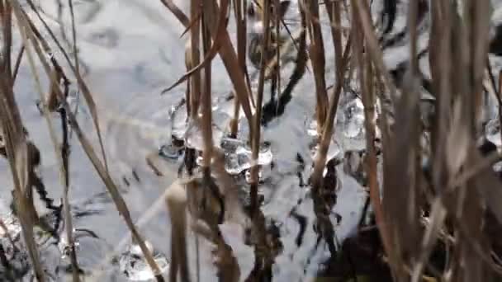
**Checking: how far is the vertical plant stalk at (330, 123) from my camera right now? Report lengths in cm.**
around 96.0 cm

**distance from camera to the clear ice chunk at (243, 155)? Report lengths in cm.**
around 103.0 cm

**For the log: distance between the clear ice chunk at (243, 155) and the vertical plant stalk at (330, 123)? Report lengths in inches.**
around 4.0 in

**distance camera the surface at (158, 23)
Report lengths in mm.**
around 1201 mm

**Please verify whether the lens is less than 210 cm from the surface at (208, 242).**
yes

